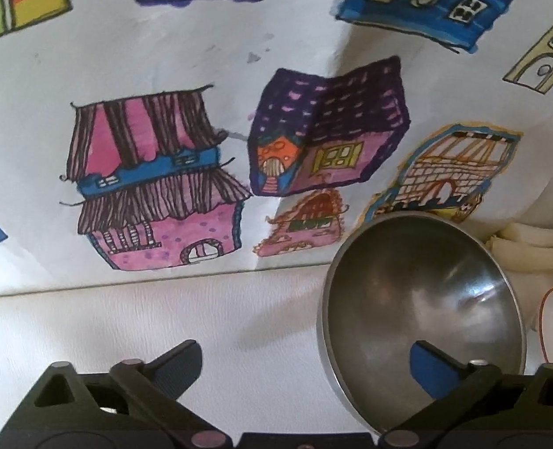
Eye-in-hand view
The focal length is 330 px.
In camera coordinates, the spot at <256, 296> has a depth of 185 mm.
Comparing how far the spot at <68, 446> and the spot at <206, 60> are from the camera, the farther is the spot at <206, 60>.
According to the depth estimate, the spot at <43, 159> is 93 mm from the camera.
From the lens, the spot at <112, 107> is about 86 mm away.
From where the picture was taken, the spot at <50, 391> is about 66 mm away.
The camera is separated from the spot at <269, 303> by 184 mm.
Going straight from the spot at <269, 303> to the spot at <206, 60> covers 138 mm.
